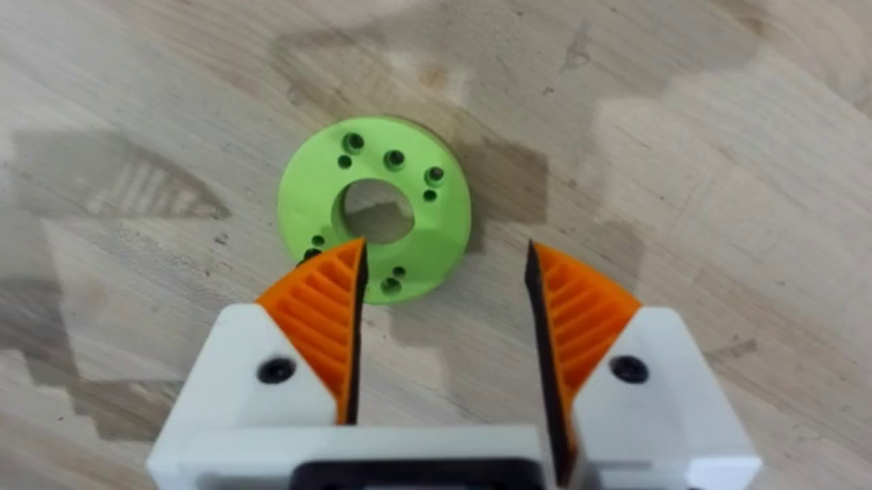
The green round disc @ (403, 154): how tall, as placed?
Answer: It stands 1.9 centimetres high.
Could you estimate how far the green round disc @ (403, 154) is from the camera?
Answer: 22.3 centimetres, roughly.
